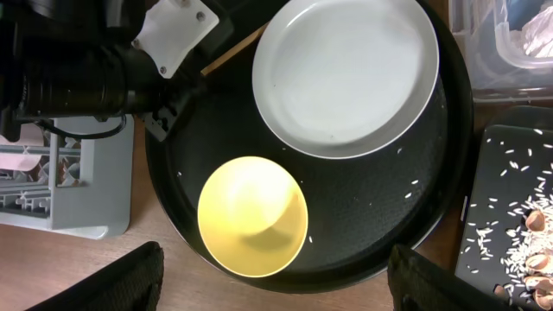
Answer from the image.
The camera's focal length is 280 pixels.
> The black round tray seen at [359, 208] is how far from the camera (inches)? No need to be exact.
12 inches.
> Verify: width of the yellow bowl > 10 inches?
No.
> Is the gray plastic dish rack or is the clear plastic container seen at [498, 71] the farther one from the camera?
The gray plastic dish rack.
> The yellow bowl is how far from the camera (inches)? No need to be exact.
13 inches.
